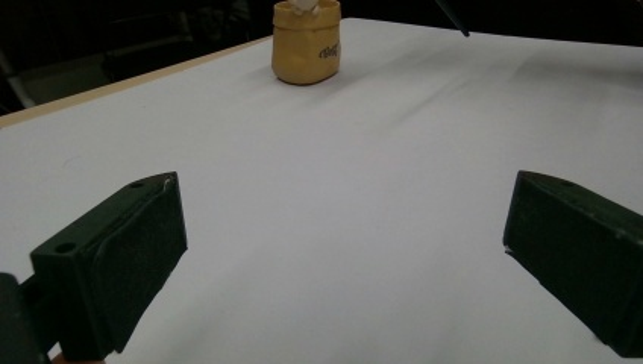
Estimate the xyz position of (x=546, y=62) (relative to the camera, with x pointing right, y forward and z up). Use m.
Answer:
(0.294, 0.426, 0.156)

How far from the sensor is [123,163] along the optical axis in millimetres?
262

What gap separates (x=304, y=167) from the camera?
25.0cm

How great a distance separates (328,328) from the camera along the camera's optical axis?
14.9 cm

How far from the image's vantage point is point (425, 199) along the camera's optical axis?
0.218 m

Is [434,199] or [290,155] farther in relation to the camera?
[290,155]

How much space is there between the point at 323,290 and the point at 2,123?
43.6 cm

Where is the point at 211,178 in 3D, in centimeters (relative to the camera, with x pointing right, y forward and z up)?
(-8.1, 24.3, 0.3)

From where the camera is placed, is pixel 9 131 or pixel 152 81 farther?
pixel 152 81

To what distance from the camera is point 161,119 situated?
32.5 cm

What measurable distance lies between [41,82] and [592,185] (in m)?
1.732

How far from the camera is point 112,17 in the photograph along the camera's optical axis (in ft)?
4.098

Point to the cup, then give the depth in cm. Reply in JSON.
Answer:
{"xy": [305, 49], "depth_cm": 35.6}

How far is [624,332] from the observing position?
2.39 inches

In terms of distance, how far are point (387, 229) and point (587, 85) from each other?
0.335m

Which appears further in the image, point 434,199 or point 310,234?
point 434,199

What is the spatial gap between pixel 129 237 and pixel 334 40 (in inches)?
13.62

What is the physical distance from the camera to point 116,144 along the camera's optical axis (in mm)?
286
